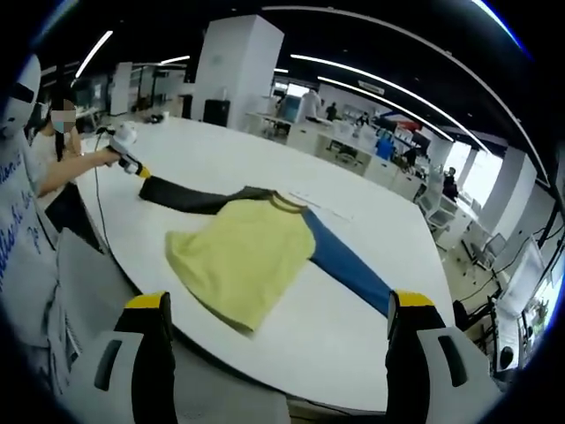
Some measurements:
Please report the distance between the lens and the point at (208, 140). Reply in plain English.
102.7 cm, roughly.
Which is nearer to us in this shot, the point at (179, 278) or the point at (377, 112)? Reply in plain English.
Going with the point at (179, 278).
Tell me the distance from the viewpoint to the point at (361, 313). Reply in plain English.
Somewhere near 34.3 cm.
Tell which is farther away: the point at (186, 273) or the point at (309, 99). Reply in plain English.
The point at (309, 99) is deeper.
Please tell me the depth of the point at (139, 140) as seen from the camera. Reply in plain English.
About 86.8 cm.
